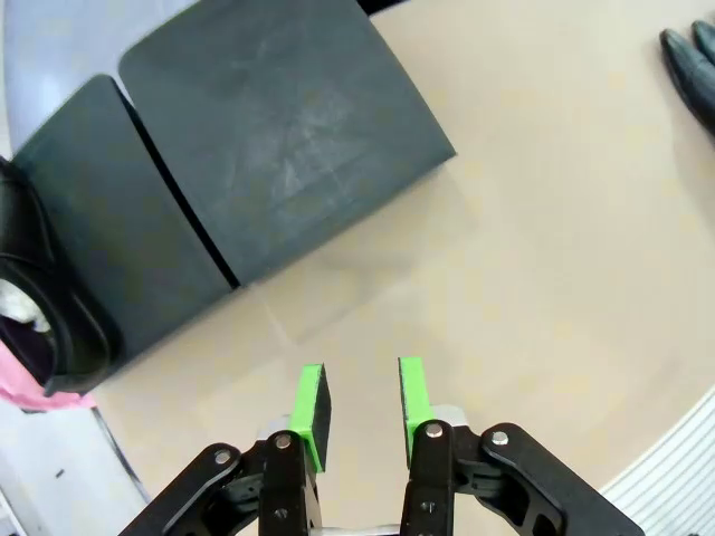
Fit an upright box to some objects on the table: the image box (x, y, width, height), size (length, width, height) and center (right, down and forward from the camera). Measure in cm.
1. dark gray box: [13, 76, 218, 284], [23.6, 13.2, 12.1], [-22.3, -4.7, 34.4] cm

